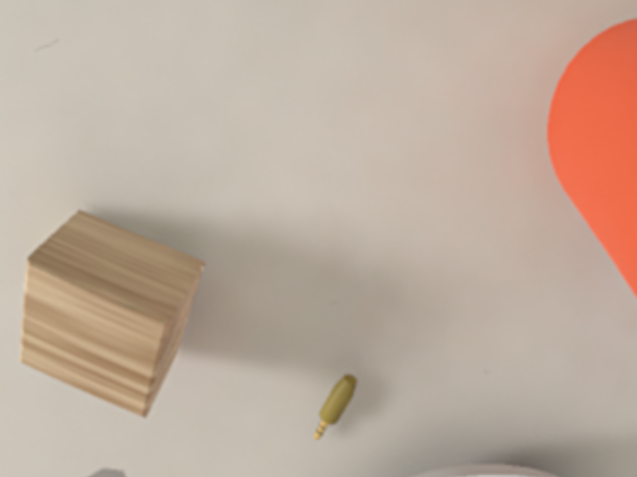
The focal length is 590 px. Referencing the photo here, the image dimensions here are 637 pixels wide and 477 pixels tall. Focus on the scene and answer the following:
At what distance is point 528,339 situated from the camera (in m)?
0.215

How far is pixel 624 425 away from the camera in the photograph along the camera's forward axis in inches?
9.05

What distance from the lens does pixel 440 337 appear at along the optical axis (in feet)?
0.719

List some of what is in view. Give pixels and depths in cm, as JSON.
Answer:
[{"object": "plug", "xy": [337, 403], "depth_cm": 22.8}, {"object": "block", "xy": [106, 309], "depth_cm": 18.0}]

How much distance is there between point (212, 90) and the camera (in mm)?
188

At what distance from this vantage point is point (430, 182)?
0.633 feet

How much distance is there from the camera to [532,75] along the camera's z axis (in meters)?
0.173

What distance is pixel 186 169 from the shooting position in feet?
0.660
